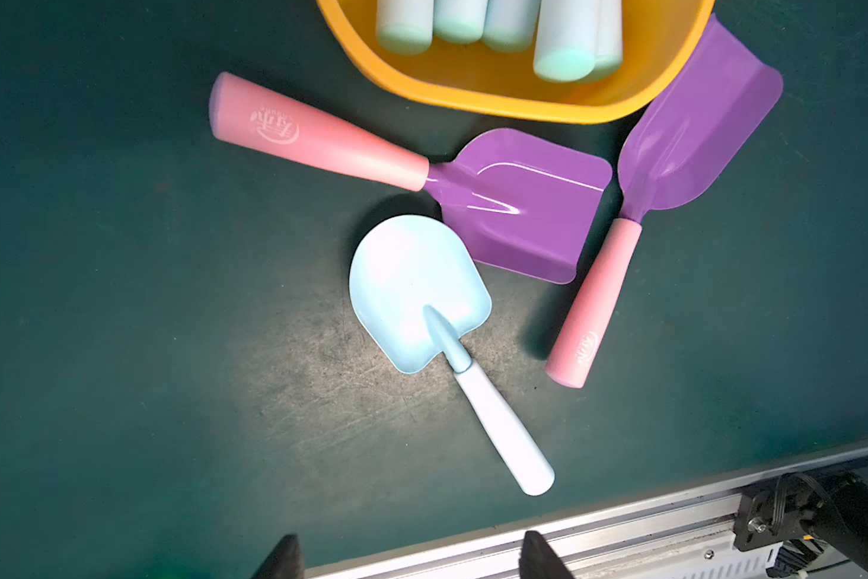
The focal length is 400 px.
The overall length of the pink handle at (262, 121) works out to 10.4 cm.
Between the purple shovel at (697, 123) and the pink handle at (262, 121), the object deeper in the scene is the purple shovel.
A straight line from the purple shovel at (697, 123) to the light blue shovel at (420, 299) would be 19.4 cm long.
